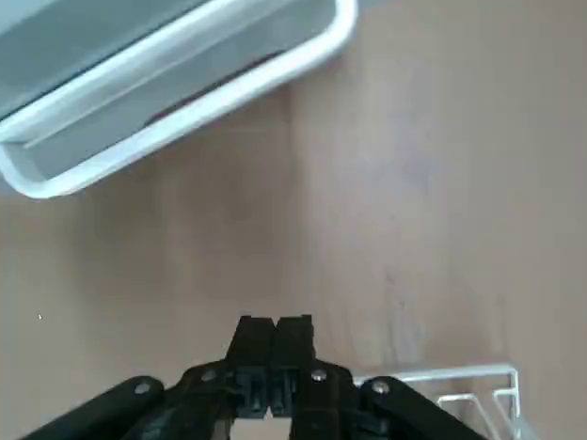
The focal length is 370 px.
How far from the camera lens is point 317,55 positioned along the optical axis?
14.4cm

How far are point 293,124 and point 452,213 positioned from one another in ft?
0.66

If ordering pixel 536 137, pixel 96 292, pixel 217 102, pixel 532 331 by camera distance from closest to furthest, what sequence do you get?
pixel 217 102 < pixel 536 137 < pixel 532 331 < pixel 96 292

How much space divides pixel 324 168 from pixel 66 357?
1.350 feet

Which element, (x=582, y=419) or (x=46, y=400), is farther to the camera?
(x=46, y=400)

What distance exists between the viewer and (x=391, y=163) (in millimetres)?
396

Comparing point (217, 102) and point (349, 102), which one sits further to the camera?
point (349, 102)

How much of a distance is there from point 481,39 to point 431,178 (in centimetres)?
14.8

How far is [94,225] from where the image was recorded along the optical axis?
0.44m

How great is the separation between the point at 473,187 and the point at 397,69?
15.2 cm

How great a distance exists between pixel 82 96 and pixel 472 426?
0.52 meters

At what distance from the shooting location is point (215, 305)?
442 millimetres

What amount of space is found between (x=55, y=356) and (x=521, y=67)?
0.65m

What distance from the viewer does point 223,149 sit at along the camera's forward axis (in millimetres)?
409

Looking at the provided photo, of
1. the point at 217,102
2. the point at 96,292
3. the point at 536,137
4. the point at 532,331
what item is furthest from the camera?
the point at 96,292

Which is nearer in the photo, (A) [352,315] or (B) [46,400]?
(A) [352,315]

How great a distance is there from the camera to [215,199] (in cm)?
41.9

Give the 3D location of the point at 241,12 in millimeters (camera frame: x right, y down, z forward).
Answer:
(-21, -85, 148)

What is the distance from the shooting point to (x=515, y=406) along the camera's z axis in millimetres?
428

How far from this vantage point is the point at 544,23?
14.16 inches

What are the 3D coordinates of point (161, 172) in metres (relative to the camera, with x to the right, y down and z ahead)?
(-0.151, -0.055, 0.420)

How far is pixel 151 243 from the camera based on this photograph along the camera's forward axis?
1.429ft

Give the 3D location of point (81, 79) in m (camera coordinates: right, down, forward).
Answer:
(-0.084, -0.056, 0.145)
